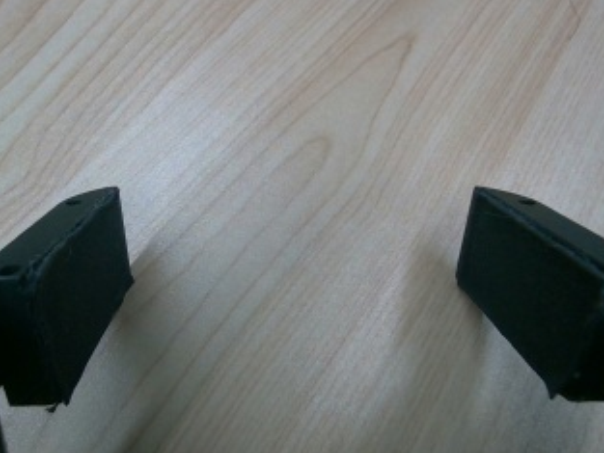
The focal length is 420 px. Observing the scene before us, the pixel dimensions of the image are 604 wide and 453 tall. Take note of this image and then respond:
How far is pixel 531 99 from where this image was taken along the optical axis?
131 mm

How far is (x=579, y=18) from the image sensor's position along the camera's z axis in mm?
147

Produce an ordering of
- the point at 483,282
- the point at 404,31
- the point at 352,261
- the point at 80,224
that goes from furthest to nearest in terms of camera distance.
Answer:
the point at 404,31
the point at 352,261
the point at 483,282
the point at 80,224

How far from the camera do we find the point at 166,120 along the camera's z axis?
0.117 meters

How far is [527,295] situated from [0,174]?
0.410ft

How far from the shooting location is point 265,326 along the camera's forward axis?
0.097 metres

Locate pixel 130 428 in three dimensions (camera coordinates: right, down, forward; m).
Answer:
(-0.037, 0.043, 0.086)

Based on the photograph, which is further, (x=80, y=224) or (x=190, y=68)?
(x=190, y=68)

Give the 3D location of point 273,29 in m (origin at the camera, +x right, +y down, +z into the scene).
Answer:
(-0.009, -0.063, 0.134)

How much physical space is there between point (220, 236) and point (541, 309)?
0.069 m

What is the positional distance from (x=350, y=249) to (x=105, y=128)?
76 millimetres

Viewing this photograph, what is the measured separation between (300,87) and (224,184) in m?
0.039

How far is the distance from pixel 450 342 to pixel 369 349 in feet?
0.063

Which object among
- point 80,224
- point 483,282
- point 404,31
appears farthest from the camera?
point 404,31

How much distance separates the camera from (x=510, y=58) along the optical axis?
0.137 meters

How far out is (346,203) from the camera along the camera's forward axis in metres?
0.111

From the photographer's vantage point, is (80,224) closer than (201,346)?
Yes

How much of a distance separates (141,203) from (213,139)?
27 mm

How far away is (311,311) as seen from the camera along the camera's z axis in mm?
99

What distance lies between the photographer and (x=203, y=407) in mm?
89

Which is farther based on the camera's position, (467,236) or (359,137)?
(359,137)

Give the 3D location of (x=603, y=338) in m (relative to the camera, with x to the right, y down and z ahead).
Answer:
(0.041, 0.015, 0.060)

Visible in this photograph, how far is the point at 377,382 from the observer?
9.5 cm
